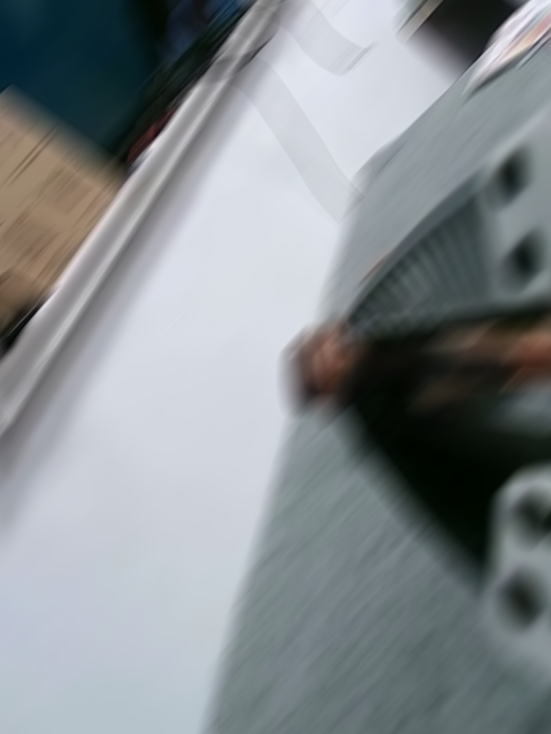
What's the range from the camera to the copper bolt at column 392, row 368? That's 11.1 cm.
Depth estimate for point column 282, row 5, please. It's roughly 82.0 cm from the lens.
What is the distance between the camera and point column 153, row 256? The depth is 53.8 cm.
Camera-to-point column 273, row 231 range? Roughly 64.9 cm from the viewpoint.
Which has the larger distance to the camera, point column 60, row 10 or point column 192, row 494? Point column 60, row 10 is the more distant one.
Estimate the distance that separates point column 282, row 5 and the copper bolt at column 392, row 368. Somewhere around 91.2 cm.
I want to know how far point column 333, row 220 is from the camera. Looks like 72.0 cm.
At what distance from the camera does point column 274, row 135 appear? Somewhere near 71.6 cm.
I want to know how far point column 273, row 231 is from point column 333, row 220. approx 11.3 cm
